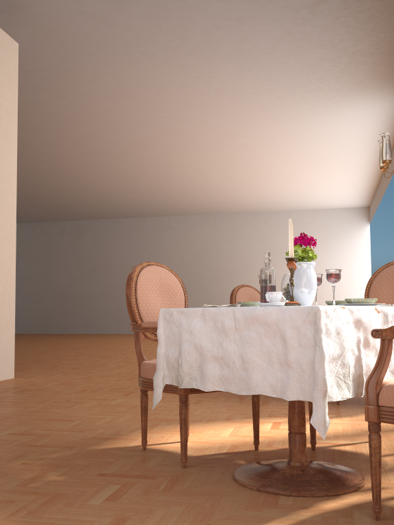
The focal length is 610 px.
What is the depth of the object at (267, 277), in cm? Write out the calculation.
Edge pixels: (264, 255), (266, 302)
Actual size: about 19.1 cm
Apparent size = sqrt((266 - 264)^2 + (302 - 255)^2) = 47 px
Depth = focal length * actual size / apparent size = 610 * 19.1 / 47 = 247.9 cm
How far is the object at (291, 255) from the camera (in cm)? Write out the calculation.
Edge pixels: (289, 218), (296, 302)
Actual size: about 31.2 cm
Apparent size = sqrt((296 - 289)^2 + (302 - 218)^2) = 84 px
Depth = focal length * actual size / apparent size = 610 * 31.2 / 84 = 226.6 cm
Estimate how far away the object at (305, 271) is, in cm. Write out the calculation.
Edge pixels: (305, 233), (304, 304)
Actual size: about 28.5 cm
Apparent size = sqrt((305 - 304)^2 + (304 - 233)^2) = 71 px
Depth = focal length * actual size / apparent size = 610 * 28.5 / 71 = 244.9 cm
